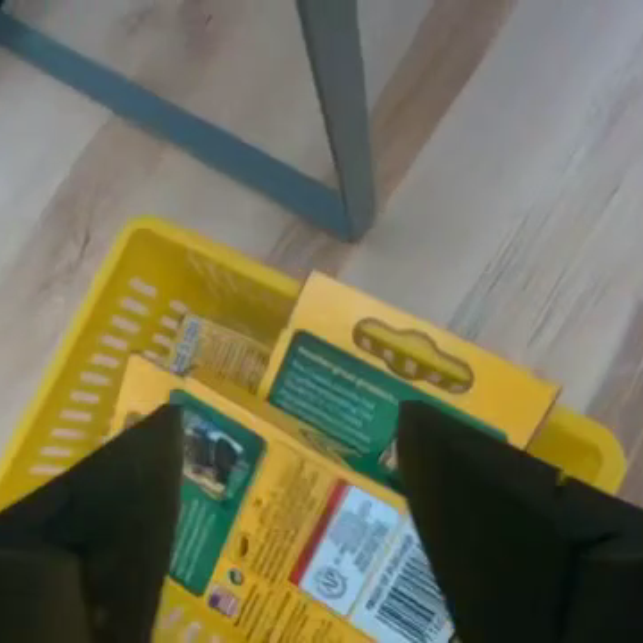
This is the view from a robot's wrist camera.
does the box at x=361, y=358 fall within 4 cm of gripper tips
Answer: no
